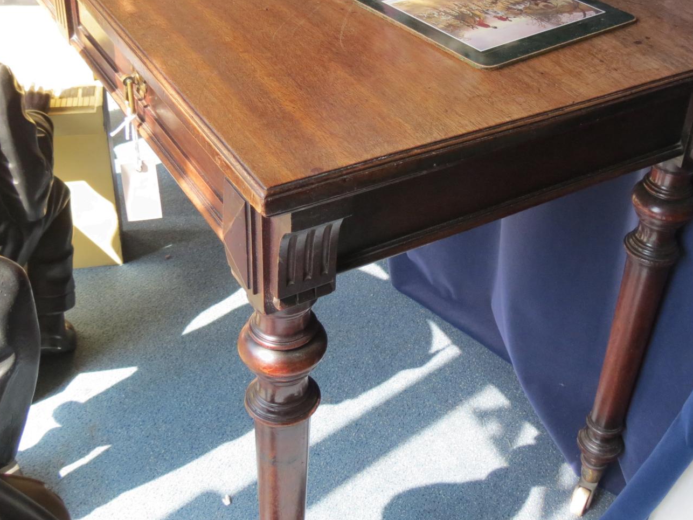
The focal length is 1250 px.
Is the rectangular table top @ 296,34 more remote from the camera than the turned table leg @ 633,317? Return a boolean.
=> false
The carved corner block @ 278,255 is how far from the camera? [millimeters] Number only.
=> 1267
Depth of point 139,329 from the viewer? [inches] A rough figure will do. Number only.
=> 90
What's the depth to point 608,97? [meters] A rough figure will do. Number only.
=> 1.36
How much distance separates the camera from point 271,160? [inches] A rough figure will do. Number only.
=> 48
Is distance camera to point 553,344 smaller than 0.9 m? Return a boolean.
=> false
